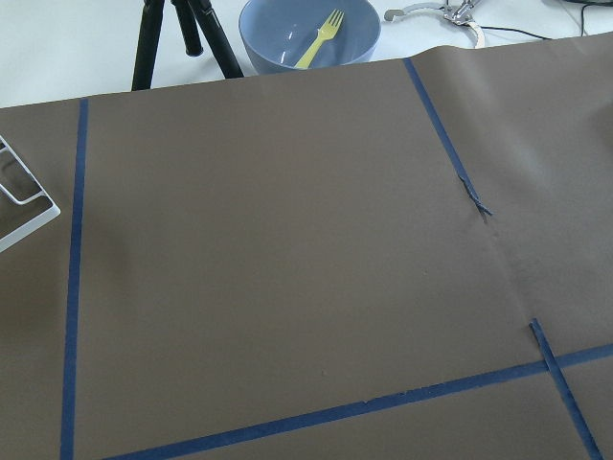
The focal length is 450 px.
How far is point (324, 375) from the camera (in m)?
0.375
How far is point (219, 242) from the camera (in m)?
0.434
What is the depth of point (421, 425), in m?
0.357
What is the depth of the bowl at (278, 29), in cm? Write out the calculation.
True span ≈ 18.8 cm
Edges: (241, 36), (378, 36)
Span in pixels = 378 − 241 = 137 px
Depth = focal length × true span ÷ span in pixels = 450 × 18.8 ÷ 137 = 61.8 cm
